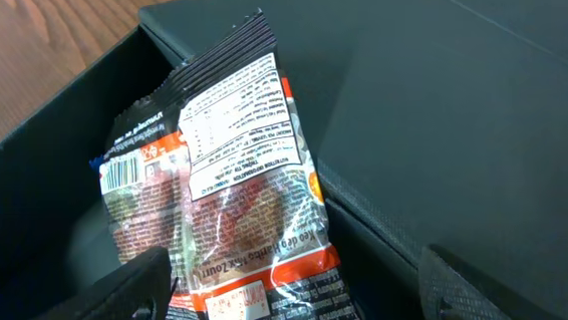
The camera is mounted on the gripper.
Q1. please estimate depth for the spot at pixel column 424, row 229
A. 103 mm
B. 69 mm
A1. A. 103 mm

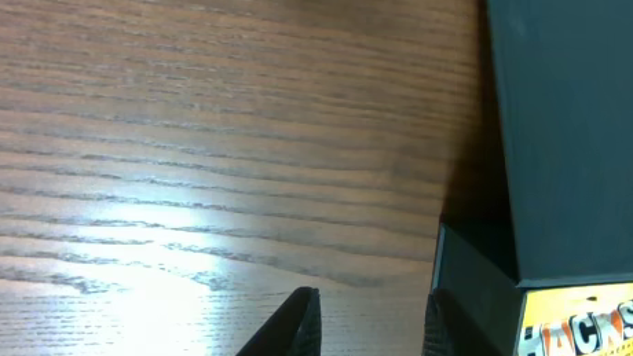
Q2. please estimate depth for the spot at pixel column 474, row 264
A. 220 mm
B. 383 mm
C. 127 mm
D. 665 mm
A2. A. 220 mm

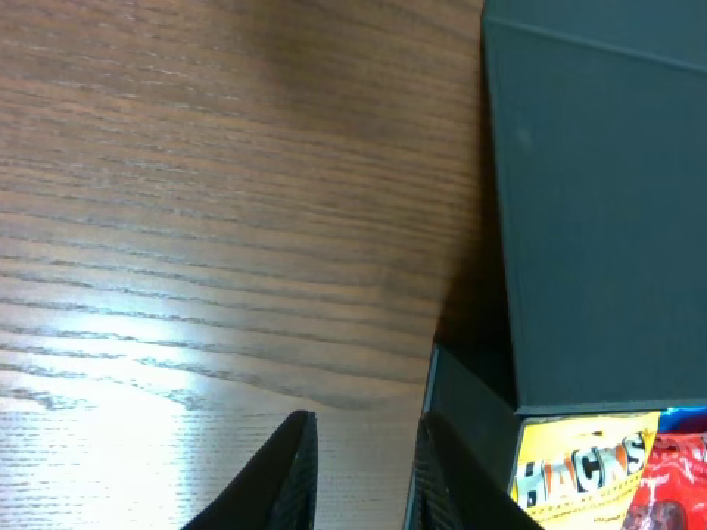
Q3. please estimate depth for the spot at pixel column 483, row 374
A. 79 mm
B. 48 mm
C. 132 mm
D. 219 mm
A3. D. 219 mm

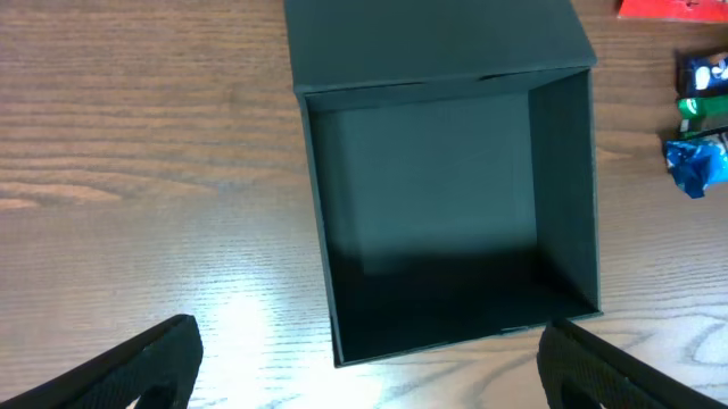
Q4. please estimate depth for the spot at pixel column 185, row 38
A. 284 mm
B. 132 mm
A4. A. 284 mm

